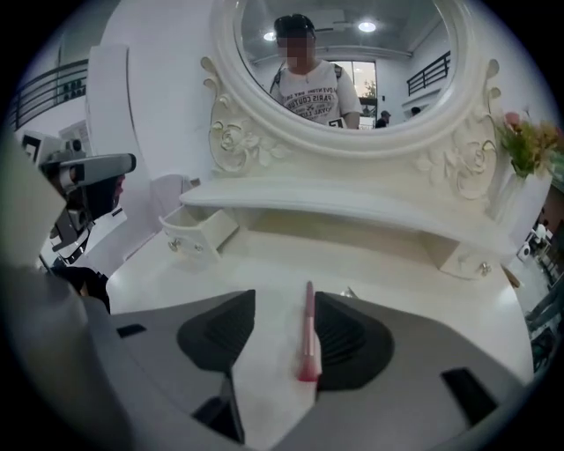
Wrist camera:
(1) What distance separates the surface at (398, 191) from the surface at (275, 212)? [cm] Roughly is fine. Spell it out.
Solution: Twenty-seven centimetres.
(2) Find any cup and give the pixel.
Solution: No cup visible.
(3) What's the depth to the small drawer seen at (186, 240)? [cm] Roughly is fine. Spell it out.
Solution: Twenty centimetres.
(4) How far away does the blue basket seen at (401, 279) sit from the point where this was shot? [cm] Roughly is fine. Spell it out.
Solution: Not in view.
